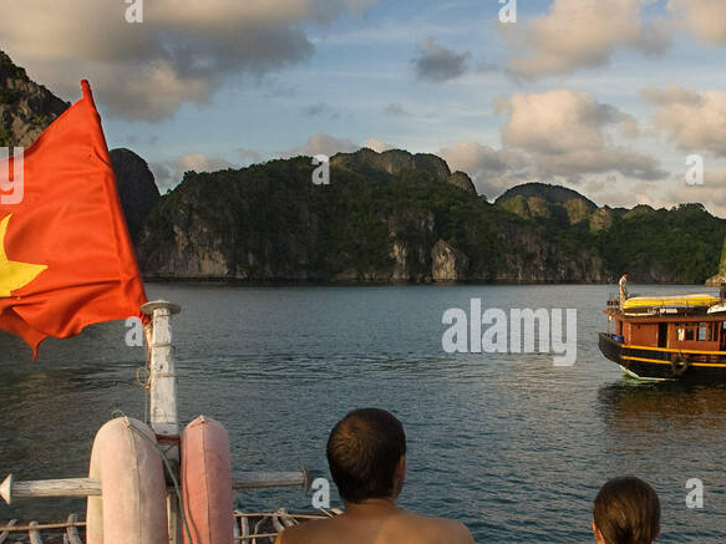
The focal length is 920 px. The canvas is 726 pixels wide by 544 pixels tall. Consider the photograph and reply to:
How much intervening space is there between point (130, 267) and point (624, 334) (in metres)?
45.1

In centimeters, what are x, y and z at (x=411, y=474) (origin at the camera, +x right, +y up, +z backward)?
(155, -653, -2930)

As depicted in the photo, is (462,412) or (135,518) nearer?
(135,518)

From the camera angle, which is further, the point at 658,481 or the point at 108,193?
the point at 658,481

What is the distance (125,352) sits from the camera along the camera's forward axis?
6857 cm

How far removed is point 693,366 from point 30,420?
103 feet

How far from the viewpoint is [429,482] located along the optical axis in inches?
1100

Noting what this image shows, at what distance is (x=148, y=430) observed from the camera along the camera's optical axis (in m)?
4.60

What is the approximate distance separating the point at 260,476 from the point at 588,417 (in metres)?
35.9

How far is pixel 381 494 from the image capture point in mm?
4239

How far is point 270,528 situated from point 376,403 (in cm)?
2941

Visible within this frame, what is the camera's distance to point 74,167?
18.5 ft

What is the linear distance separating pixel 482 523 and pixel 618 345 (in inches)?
1069

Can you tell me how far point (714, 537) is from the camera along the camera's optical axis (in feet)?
68.4

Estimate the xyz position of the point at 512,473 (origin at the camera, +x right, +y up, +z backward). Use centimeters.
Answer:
(471, -639, -2850)

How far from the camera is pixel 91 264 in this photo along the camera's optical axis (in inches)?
217

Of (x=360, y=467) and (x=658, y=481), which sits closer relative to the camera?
(x=360, y=467)

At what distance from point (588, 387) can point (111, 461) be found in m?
45.8

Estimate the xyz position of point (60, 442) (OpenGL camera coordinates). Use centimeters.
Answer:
(-1090, -637, -3542)

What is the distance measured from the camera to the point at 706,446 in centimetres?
3218

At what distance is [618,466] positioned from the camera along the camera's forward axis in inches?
1164

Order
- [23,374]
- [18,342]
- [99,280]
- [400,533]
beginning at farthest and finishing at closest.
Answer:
[18,342] → [23,374] → [99,280] → [400,533]

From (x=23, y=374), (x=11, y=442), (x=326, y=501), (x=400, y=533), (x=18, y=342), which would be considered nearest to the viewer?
(x=400, y=533)
